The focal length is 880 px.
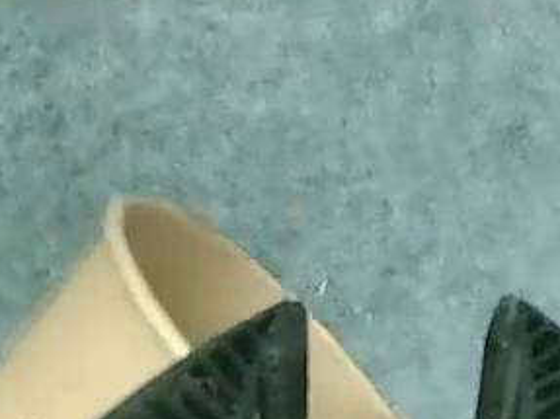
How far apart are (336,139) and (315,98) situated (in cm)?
1.1

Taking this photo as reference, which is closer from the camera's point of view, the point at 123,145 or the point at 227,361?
the point at 227,361

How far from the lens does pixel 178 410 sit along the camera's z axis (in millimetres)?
105

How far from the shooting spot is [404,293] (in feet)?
0.620

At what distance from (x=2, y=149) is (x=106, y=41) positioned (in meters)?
0.034

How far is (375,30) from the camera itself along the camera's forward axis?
19.6 cm

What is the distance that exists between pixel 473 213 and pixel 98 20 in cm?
9.7

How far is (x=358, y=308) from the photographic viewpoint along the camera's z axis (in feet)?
0.624

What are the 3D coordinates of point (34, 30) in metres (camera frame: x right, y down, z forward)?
(-0.057, -0.042, 0.209)

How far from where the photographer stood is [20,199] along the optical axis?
20.5 cm

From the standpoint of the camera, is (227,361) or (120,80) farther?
(120,80)

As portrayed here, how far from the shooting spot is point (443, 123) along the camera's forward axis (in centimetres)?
19.1

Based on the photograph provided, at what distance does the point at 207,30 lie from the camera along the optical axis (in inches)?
7.96

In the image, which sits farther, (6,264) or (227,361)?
(6,264)

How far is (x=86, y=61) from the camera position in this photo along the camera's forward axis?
206mm

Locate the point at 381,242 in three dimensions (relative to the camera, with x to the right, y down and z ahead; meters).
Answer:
(0.022, 0.007, 0.191)

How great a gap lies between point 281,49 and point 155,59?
29 millimetres
